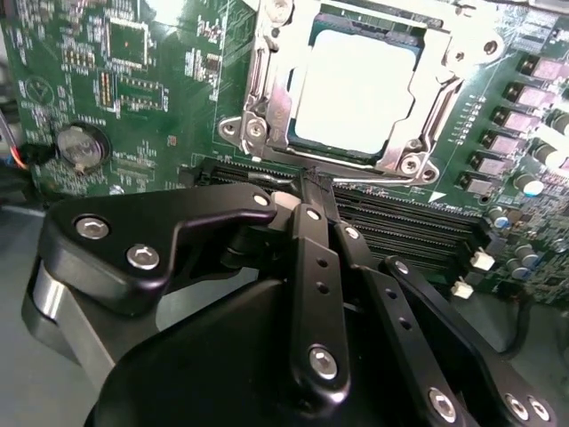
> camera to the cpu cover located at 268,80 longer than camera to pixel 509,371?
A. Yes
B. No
A.
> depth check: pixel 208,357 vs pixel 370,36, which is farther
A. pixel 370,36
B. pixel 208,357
A.
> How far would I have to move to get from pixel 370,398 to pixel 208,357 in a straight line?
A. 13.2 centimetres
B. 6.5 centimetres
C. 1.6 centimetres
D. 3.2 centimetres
D.
